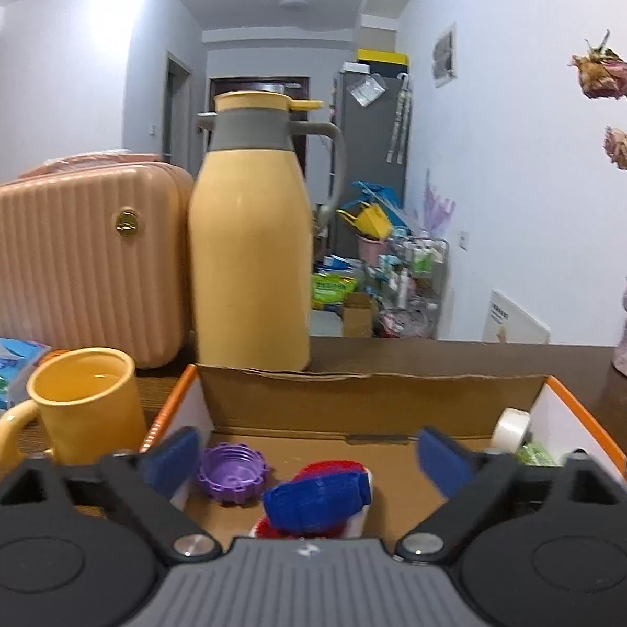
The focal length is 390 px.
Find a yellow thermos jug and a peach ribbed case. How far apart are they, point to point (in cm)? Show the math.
Yellow thermos jug: pixel (252, 223), depth ≈ 37.0 cm
Peach ribbed case: pixel (54, 270), depth ≈ 36.5 cm
Gap across the image ≈ 23.1 cm
Depth gap = 37.0 - 36.5 = 0.5 cm
Straight-line distance = √(gap across the image² + depth gap²) = √(23.1² + 0.5²) = 23.1 cm
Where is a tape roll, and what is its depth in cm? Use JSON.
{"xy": [513, 431], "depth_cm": 29.5}
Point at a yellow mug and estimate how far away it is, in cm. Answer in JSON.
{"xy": [109, 410], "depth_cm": 26.7}
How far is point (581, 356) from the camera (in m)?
0.529
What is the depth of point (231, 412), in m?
0.335
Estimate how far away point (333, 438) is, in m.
0.343
